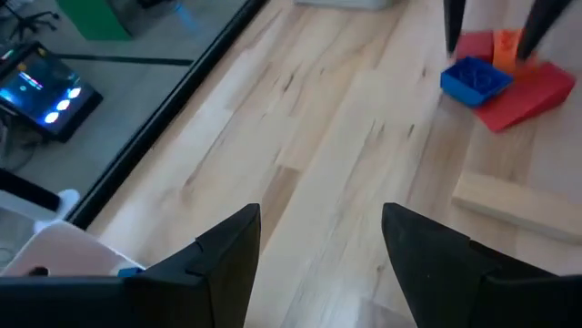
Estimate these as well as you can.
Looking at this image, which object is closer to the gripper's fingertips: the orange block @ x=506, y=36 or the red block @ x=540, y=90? the red block
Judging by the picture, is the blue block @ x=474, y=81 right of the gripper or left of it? right
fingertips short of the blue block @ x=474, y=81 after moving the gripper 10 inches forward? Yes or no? no
